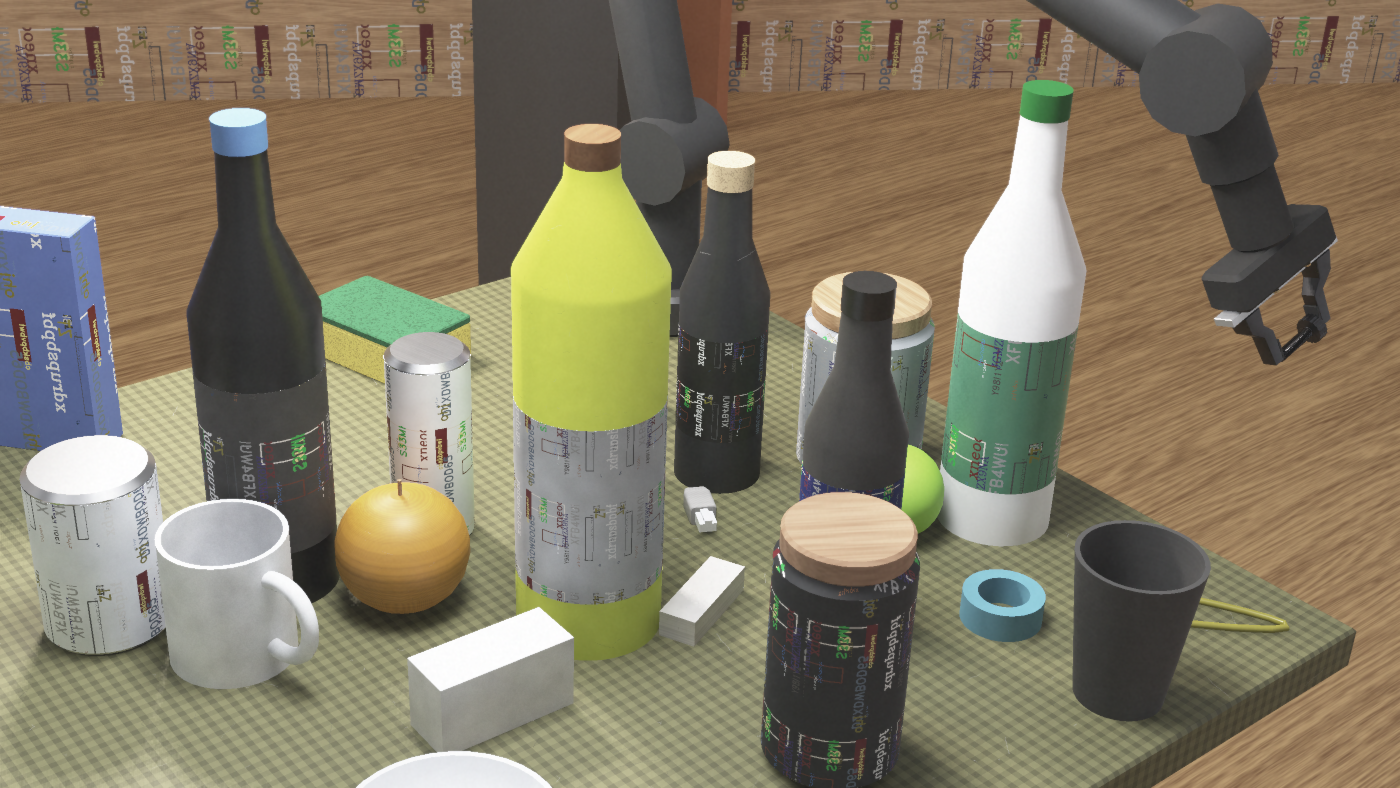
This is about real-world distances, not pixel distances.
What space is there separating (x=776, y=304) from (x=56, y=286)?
7.643 feet

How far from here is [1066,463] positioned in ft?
9.722

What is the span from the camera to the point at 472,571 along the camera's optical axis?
115.2 centimetres

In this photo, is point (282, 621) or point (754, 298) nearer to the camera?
point (282, 621)

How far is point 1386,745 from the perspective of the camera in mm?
2353

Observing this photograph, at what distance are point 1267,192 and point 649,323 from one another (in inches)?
17.53

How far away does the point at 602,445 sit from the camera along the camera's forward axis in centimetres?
100.6

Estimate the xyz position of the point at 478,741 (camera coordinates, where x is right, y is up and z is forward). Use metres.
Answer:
(-0.122, -0.191, 1.003)

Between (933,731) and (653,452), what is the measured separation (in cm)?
22.3

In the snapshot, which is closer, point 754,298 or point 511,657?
point 511,657

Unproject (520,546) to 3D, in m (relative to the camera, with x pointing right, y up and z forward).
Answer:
(-0.105, -0.089, 1.065)

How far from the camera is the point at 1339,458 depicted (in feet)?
9.876

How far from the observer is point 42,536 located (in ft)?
3.359

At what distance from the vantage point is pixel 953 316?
3436 millimetres

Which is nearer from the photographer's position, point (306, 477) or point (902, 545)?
point (902, 545)

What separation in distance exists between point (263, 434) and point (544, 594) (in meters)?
0.186

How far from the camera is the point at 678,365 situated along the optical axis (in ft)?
4.018
